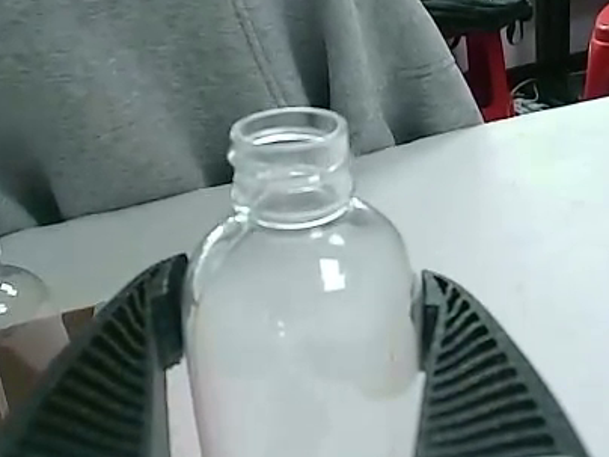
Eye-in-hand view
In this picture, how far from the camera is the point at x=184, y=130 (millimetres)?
Estimated at 501 mm.
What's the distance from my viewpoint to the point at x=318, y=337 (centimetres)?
Looks like 11.8 cm.
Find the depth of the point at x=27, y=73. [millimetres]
Looks like 453 mm.
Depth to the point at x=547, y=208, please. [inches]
About 16.9 in.
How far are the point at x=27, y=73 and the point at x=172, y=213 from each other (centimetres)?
Estimated: 13.6 cm.
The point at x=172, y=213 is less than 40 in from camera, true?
yes
